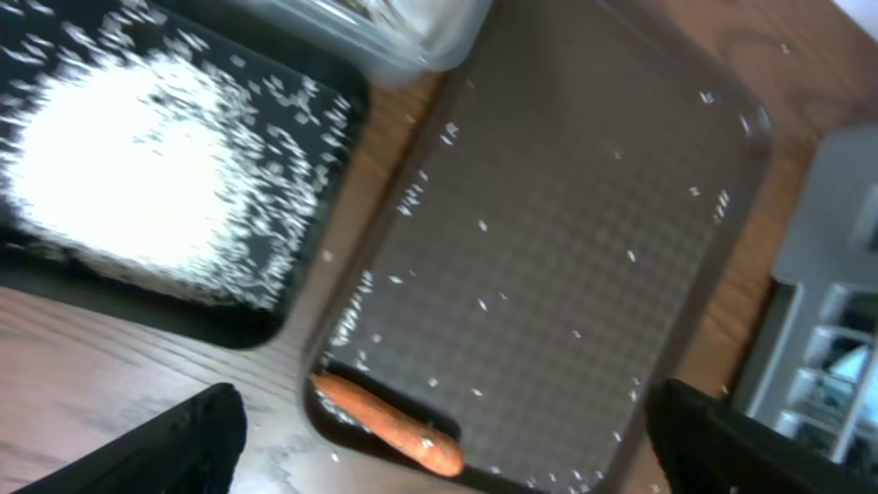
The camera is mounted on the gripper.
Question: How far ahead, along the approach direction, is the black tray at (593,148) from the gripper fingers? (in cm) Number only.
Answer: 29.5

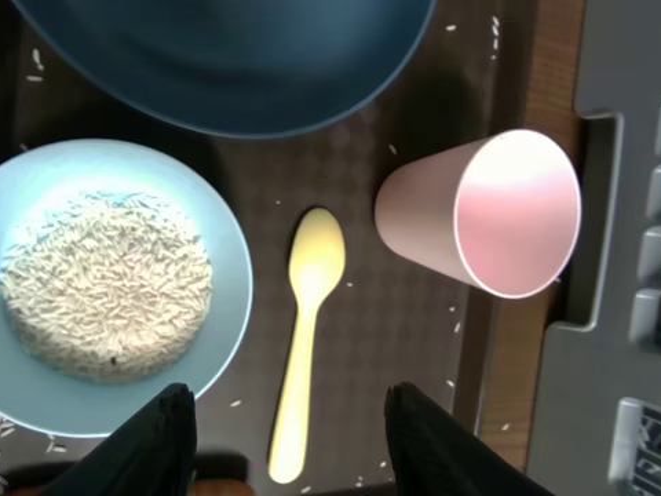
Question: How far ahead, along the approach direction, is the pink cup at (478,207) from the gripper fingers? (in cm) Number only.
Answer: 17.1

